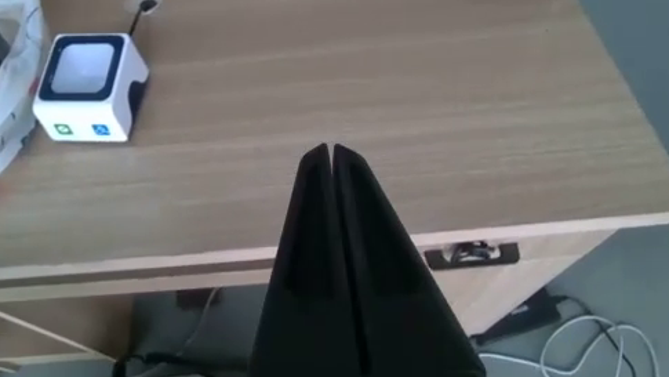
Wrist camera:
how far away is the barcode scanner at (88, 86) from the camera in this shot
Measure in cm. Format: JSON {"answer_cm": 45.0}
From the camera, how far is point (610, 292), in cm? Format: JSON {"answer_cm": 113.6}
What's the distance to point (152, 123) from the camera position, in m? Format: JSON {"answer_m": 0.494}
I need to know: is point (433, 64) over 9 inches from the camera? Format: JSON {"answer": true}
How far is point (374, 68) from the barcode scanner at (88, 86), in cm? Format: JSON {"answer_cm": 31.8}
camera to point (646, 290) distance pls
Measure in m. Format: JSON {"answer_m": 1.138}
